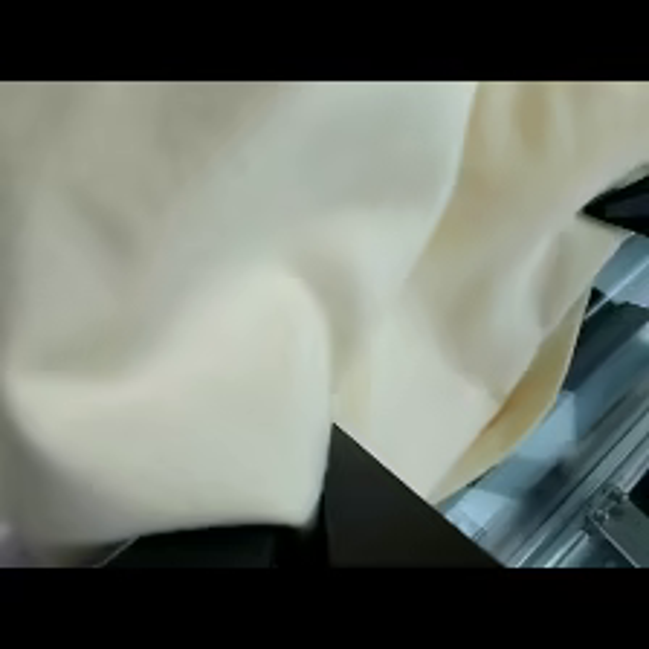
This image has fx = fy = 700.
A string stretched from point [520, 499] to point [572, 447] would measure 52 mm.
Going straight from point [517, 505] to point [476, 511] covers 46 mm.
The picture puts point [528, 508] at a depth of 421 mm.
